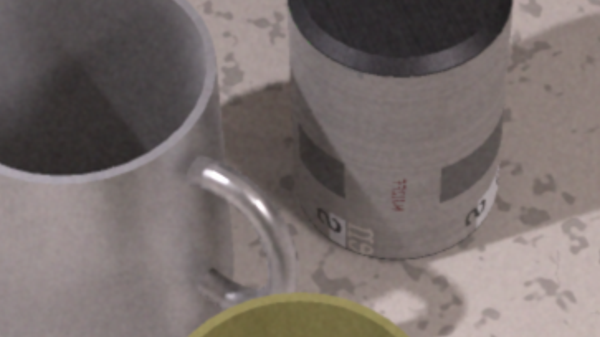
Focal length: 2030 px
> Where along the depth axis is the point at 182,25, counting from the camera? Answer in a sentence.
I'd estimate 65.8 cm.
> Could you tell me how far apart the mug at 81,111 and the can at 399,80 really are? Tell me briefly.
About 13.4 cm apart.
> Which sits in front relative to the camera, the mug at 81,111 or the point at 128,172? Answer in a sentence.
The point at 128,172 is closer to the camera.
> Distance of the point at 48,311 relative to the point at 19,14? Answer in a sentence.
I get 9.8 cm.
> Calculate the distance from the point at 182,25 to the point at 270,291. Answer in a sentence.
It comes to 9.1 cm.
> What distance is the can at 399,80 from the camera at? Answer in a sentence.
The depth is 63.8 cm.
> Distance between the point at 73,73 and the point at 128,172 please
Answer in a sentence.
That's roughly 9.9 cm.
